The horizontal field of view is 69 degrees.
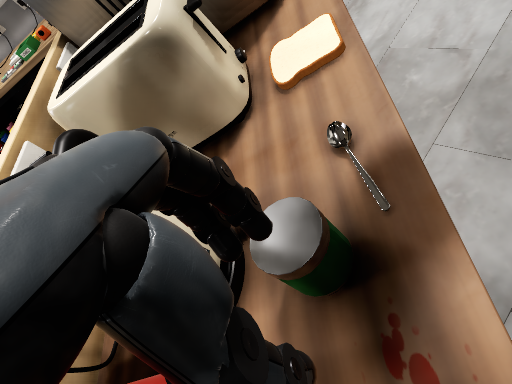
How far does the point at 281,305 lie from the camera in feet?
1.249

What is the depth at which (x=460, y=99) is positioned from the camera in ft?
4.600

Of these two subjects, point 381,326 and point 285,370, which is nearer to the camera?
point 285,370

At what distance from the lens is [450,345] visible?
280 millimetres

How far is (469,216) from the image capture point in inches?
46.59

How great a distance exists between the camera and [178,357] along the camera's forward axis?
9.0 cm

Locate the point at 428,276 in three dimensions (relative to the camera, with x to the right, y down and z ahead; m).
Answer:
(0.146, 0.071, 0.312)

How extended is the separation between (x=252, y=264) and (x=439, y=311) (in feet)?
0.662

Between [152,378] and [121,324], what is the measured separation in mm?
235

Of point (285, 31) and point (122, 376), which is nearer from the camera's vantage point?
point (122, 376)

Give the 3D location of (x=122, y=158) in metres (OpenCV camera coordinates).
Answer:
(-0.037, -0.009, 0.101)

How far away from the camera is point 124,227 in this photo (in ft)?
0.275

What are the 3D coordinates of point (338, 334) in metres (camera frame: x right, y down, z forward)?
(0.074, 0.128, 0.333)

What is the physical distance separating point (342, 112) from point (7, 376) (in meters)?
0.450

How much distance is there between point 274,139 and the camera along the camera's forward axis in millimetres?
512

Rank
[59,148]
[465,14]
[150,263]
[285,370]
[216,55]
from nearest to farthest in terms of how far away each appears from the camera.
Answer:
1. [150,263]
2. [285,370]
3. [59,148]
4. [216,55]
5. [465,14]

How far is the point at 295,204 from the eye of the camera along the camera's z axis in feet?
1.083

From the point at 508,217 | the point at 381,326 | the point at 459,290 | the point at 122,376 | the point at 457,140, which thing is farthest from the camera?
the point at 457,140

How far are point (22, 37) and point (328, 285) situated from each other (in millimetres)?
2972

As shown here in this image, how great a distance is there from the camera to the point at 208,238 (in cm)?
20.1

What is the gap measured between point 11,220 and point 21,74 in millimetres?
2428

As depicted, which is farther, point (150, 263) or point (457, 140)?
point (457, 140)

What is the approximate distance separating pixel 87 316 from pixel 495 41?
1.778m
